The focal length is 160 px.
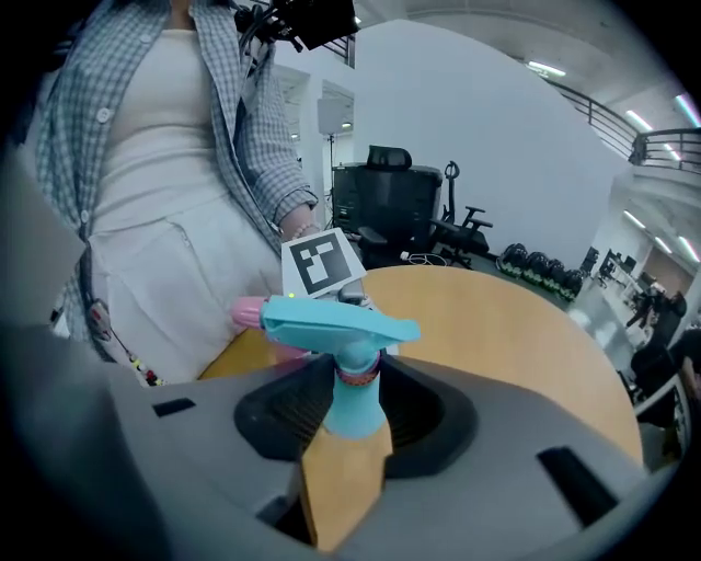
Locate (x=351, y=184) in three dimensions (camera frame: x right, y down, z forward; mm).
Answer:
(-52, -1401, 2354)

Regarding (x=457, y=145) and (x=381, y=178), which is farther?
(x=457, y=145)

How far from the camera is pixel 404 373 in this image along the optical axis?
0.259 ft

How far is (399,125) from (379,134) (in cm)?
32.5

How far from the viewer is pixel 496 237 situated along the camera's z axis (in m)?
1.932

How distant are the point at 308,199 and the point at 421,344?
313 mm

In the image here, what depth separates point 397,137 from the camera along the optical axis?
1932 mm

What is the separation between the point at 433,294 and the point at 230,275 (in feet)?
1.357

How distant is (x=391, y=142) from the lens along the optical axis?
2009 mm

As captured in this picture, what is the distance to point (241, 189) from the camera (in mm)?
192

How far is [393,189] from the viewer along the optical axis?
51.33 inches

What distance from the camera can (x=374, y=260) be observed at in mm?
1141

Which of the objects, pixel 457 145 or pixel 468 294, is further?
pixel 457 145

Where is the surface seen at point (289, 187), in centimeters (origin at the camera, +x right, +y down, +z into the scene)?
(-10.2, -13.8, 23.2)

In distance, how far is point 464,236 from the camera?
1588 mm

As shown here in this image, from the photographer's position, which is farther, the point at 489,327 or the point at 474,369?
the point at 489,327

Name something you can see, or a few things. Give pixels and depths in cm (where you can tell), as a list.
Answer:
- teal spray bottle (352, 422)
- marker cube (322, 264): 16.3 cm

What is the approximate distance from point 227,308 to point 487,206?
9.103 ft
